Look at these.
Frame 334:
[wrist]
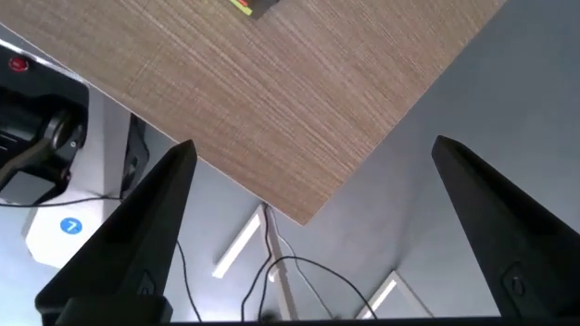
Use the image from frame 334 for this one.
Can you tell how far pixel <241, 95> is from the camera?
9.5 in
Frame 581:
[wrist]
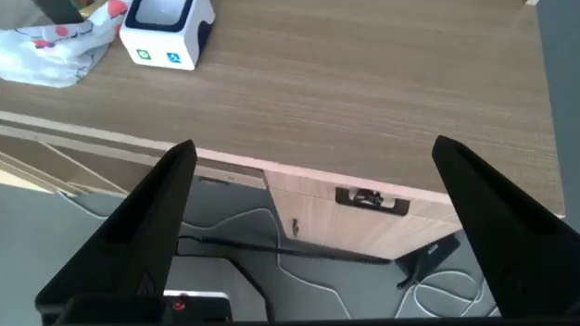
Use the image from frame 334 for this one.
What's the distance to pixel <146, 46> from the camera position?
8.5 in
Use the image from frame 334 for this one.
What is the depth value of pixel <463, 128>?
45.0 in
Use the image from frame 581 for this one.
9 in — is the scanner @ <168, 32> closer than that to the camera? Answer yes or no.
no
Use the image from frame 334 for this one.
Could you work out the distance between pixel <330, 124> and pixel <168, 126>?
5.3 in
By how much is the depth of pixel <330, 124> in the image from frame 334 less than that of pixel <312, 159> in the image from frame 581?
4.4 in
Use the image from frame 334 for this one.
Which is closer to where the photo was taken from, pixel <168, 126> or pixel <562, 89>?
pixel <168, 126>
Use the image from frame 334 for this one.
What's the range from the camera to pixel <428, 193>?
48.0 in
